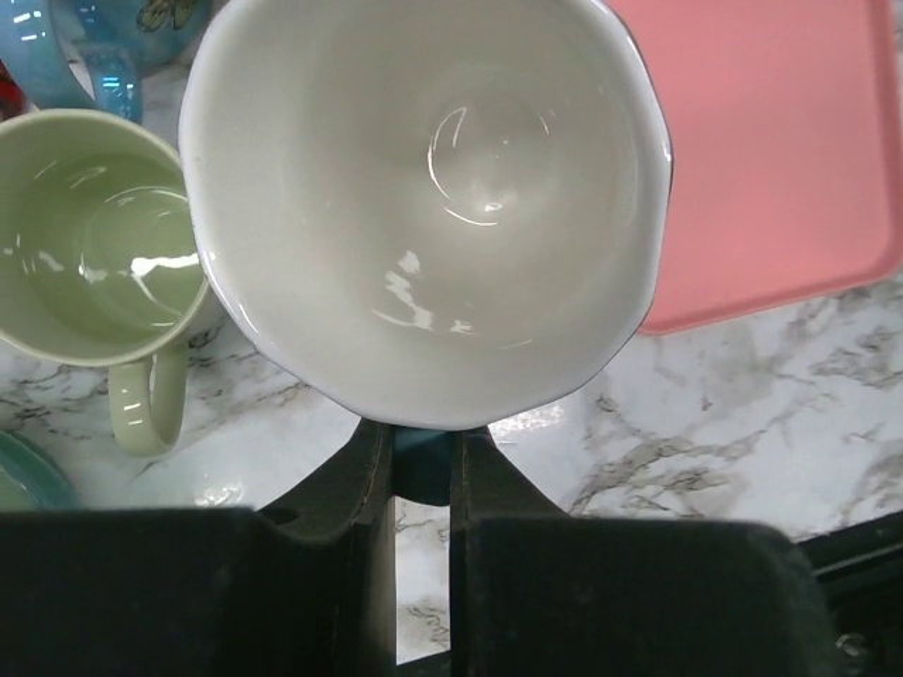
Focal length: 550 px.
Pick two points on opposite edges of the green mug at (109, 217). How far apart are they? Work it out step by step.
True span ≈ 10.0 cm
Edges: (109, 114), (109, 398)
Span in the image = 398 − 114 = 284 px
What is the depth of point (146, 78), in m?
0.265
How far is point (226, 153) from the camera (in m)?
0.099
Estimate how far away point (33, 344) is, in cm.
19.0
